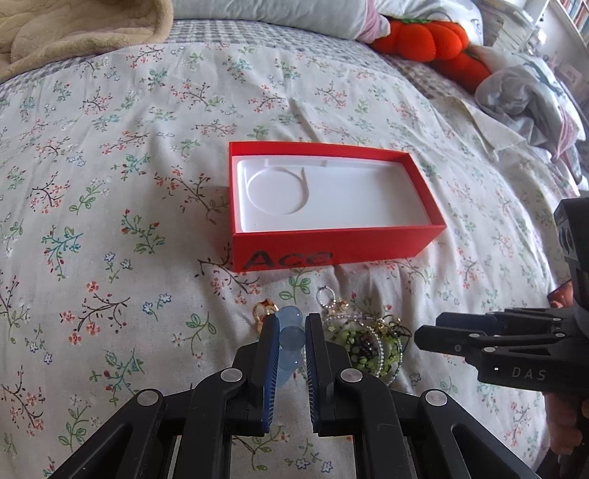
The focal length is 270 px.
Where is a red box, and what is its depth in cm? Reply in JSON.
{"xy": [331, 251], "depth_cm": 21.0}
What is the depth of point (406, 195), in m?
0.245
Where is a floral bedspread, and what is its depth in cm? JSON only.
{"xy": [110, 220], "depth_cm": 20.0}
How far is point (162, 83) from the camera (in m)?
0.317
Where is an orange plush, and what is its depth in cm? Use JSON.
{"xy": [423, 37], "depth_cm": 54.7}
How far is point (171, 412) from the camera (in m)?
0.064
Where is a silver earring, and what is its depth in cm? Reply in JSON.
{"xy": [326, 296], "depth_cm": 22.3}
